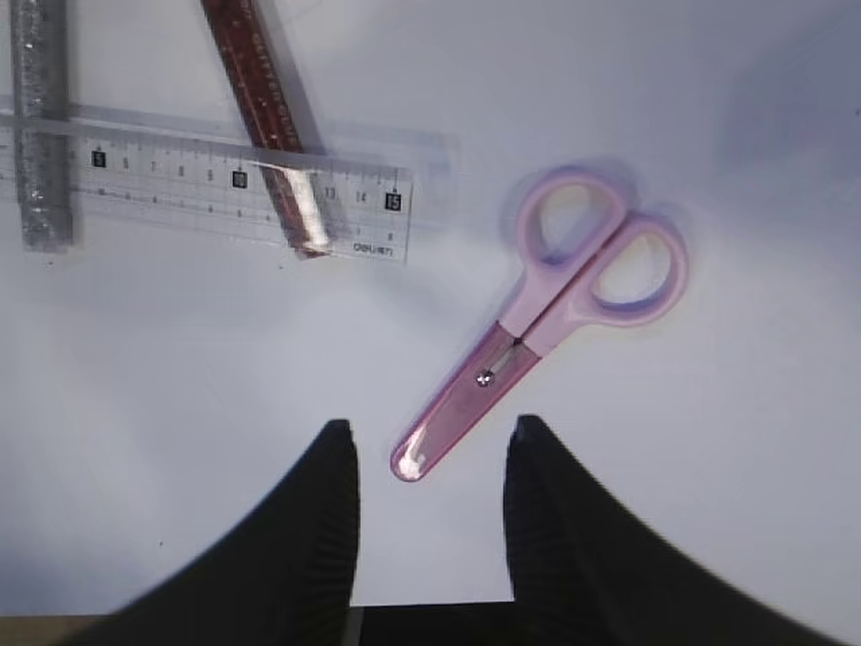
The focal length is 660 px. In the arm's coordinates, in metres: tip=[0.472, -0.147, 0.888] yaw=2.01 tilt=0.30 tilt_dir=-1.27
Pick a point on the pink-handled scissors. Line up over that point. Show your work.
Pink-handled scissors: at (552, 316)
Going straight down, the gripper lands at: (509, 268)
Gap right in the picture ≈ 0.014 m
Gap up in the picture ≈ -0.012 m
Picture right, in the arm's axes = (cos(yaw), sin(yaw)) = (cos(2.01), sin(2.01)) = (-0.425, 0.905)
Picture up, in the arm's axes = (-sin(yaw), cos(yaw)) = (-0.905, -0.425)
Move = gap right · picture right + gap up · picture up = 0.014 · (-0.425, 0.905) + (-0.012) · (-0.905, -0.425) = (0.005, 0.018) m
New position = tip + move = (0.472, -0.147) + (0.005, 0.018) = (0.477, -0.129) m
Distance to move = √(0.005² + 0.018²) = 0.019 m
Lined up before the move (within 0.02 m)? 0.019 < 0.02, so yes
